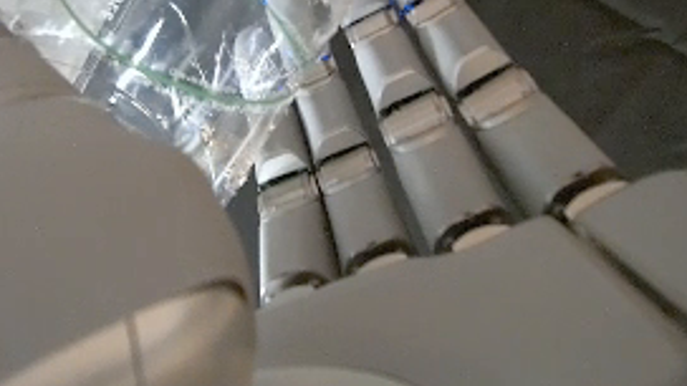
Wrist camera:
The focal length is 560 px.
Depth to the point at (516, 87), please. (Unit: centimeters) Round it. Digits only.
10
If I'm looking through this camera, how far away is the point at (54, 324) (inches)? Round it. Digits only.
2
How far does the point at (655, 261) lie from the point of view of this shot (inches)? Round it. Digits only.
3
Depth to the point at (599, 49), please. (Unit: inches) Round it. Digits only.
17
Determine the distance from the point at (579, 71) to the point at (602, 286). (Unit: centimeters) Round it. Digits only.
40
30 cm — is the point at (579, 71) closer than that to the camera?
No.
